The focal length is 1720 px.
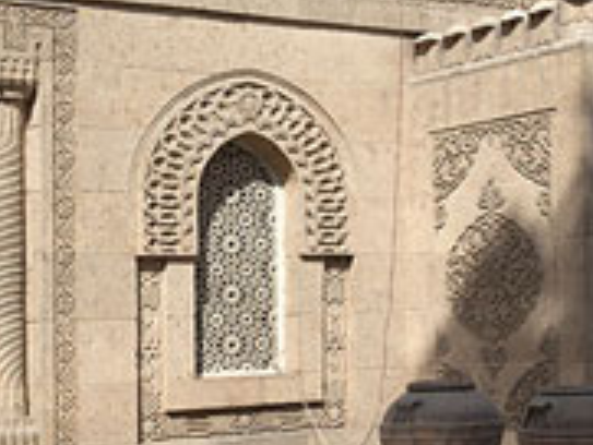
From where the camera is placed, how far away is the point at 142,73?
11988mm

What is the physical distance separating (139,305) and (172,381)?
57 cm

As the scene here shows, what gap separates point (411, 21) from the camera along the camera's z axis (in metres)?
13.4

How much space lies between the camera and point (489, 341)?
1261 cm

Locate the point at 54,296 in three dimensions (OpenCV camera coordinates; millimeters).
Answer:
(-1612, 493, 11441)

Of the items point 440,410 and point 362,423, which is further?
point 362,423

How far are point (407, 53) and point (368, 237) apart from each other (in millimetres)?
1481

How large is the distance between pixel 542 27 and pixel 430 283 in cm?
211

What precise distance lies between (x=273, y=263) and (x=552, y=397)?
3065 mm

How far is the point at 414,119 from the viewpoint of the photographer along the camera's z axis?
43.7 ft

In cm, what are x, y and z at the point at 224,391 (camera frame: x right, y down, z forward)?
(-51, 119, 1227)

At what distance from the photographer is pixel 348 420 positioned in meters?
13.0

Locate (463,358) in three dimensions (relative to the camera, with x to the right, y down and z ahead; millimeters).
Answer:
(1206, 983, 12827)

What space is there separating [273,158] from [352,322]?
1361mm

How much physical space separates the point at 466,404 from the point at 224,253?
242 cm

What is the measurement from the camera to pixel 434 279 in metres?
13.1

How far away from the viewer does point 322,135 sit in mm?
12917

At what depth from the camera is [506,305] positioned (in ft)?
41.0

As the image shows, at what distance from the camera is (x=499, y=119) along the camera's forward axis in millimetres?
12587
